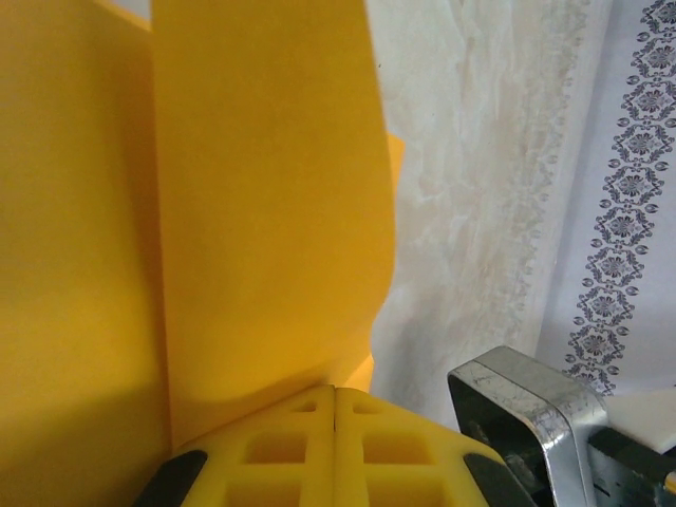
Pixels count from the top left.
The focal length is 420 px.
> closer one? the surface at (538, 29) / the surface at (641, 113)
The surface at (538, 29).
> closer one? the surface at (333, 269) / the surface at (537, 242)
The surface at (333, 269).
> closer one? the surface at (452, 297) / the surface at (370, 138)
The surface at (370, 138).
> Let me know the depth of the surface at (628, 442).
10.1 centimeters.
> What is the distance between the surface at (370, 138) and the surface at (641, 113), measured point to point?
70.0 centimeters.
